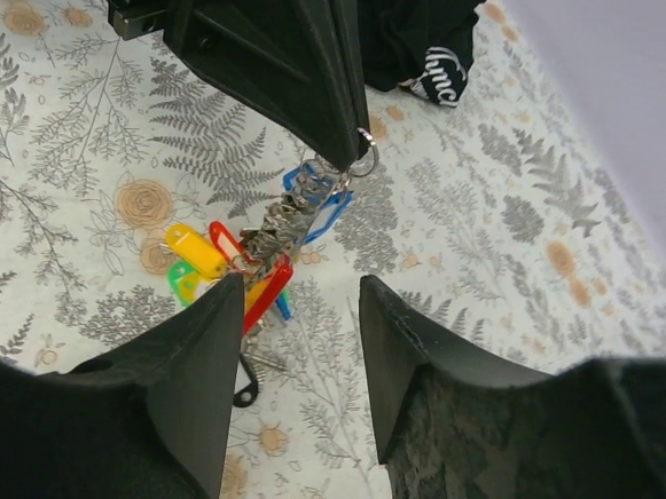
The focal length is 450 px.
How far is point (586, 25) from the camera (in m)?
0.60
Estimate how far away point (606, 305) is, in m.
0.48
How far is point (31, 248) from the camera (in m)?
0.28
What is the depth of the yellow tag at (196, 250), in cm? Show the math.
Real size ≈ 2.0 cm
Endpoints: (187, 261), (206, 240)
Size in pixels = √((206 − 187)² + (261 − 240)²) = 28 px
Depth = focal length × real size ÷ size in pixels = 450 × 2.0 ÷ 28 = 32.1 cm
